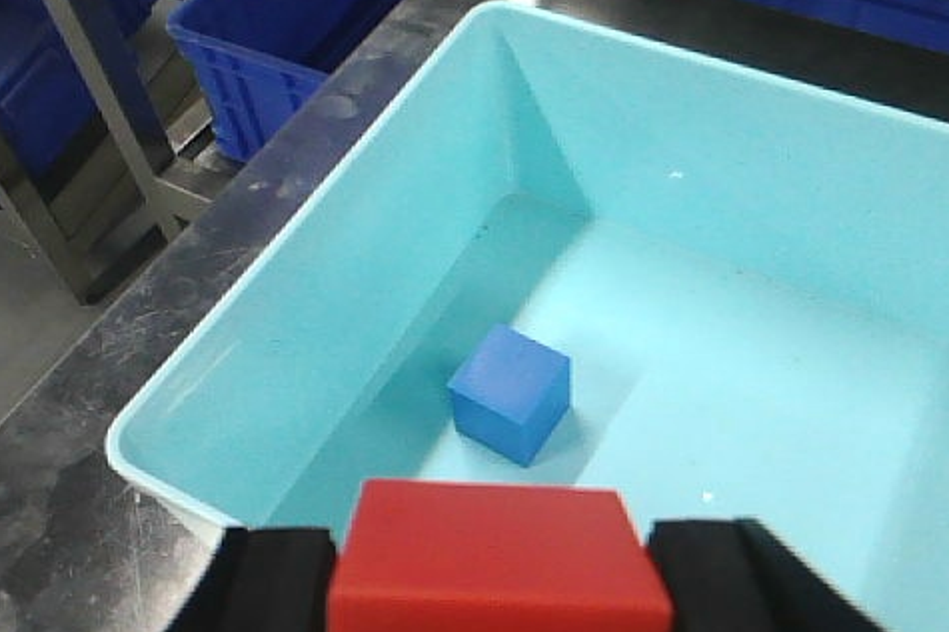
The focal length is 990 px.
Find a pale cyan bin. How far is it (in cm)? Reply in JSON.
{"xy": [382, 285], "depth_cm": 39.7}
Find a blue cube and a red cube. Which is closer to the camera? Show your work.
Blue cube: pixel (512, 393), depth ≈ 36.3 cm
Red cube: pixel (500, 607), depth ≈ 9.5 cm
Depths: 9.5 < 36.3
Answer: red cube
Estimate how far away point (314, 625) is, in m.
0.10
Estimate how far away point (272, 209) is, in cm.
48.2
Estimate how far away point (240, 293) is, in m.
0.32
